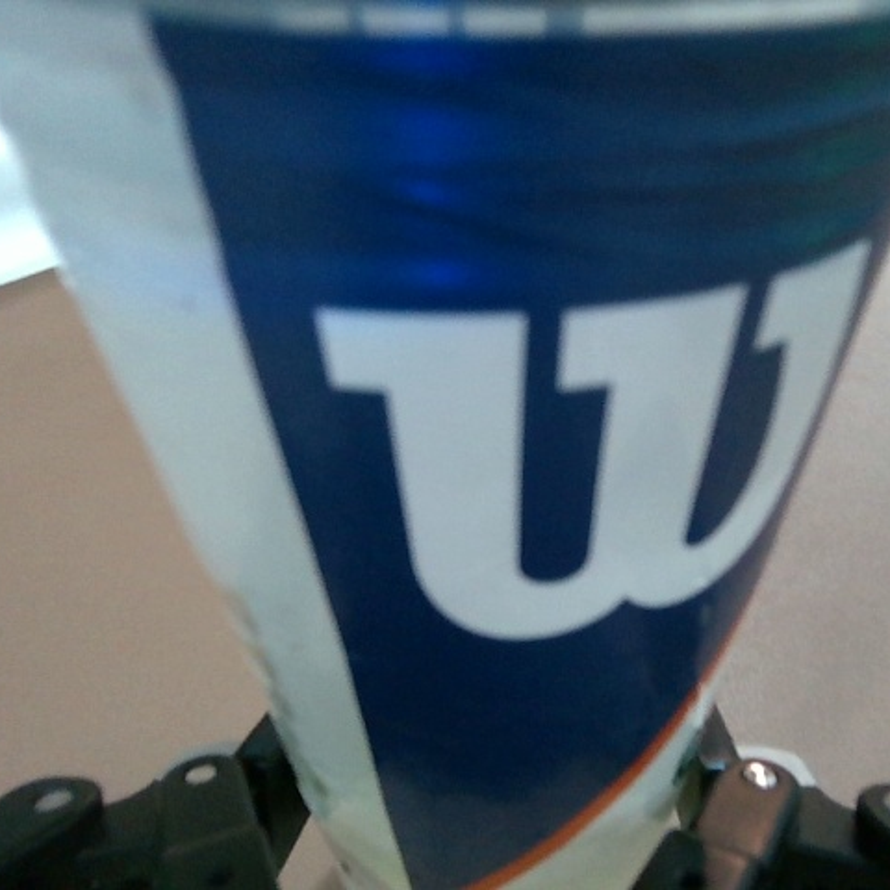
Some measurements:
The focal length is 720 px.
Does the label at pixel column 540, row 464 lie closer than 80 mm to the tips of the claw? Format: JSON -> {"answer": false}
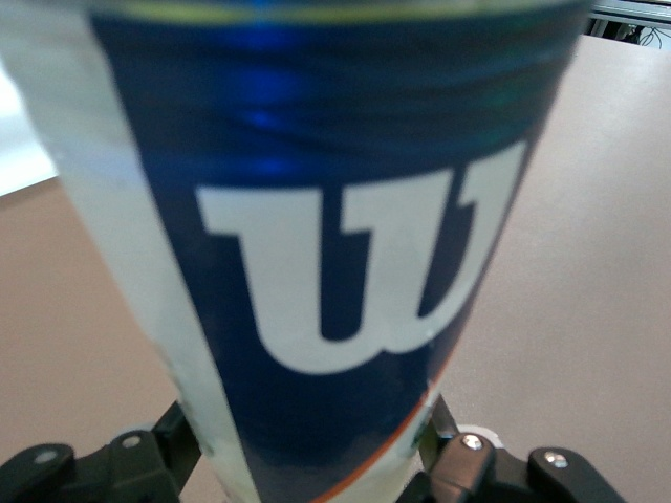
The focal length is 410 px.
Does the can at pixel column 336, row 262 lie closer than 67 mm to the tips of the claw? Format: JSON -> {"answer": false}
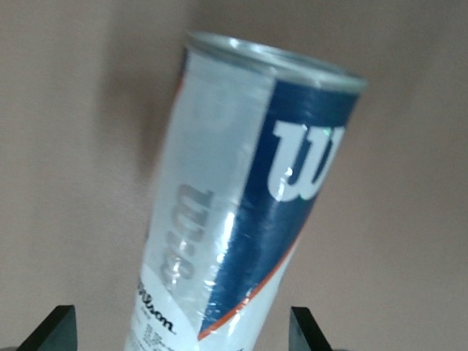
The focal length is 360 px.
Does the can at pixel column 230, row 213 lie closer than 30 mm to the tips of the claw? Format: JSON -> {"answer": false}
